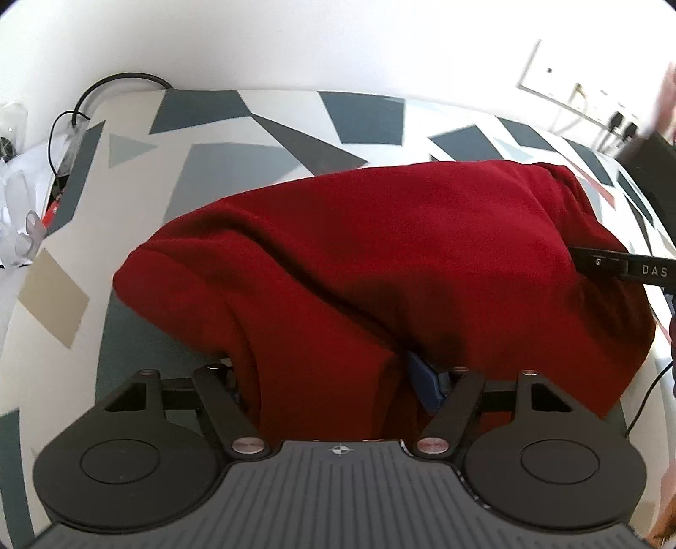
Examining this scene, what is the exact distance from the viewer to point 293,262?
0.133 metres

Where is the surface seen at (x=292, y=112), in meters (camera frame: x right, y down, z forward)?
(-0.050, -0.179, 0.298)

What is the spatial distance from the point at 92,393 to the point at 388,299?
172 millimetres

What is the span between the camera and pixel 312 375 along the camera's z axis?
11.6cm

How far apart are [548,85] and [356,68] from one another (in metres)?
0.329

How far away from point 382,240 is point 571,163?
467mm

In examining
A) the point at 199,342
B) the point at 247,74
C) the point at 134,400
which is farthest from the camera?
the point at 247,74

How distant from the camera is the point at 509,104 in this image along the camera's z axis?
0.400 m

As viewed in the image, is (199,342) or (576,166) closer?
(199,342)

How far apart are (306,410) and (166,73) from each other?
1.246 ft

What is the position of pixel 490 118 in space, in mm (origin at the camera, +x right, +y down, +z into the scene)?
(226, -248, 393)

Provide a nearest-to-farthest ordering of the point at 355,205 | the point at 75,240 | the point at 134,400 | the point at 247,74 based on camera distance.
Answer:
the point at 134,400, the point at 355,205, the point at 75,240, the point at 247,74

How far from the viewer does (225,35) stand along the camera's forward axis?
0.254m

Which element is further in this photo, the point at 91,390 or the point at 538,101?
the point at 538,101

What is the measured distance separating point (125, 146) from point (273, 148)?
155 millimetres

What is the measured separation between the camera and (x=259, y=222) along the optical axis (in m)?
0.136

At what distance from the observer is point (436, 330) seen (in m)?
0.133

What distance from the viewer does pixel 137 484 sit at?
4.3cm

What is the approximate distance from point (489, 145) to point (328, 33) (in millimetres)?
237

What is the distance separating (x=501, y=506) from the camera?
0.133ft

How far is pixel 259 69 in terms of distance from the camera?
11.92 inches

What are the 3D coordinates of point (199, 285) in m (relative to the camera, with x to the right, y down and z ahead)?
(-0.056, 0.001, 0.119)

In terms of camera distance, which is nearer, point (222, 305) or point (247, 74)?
point (222, 305)
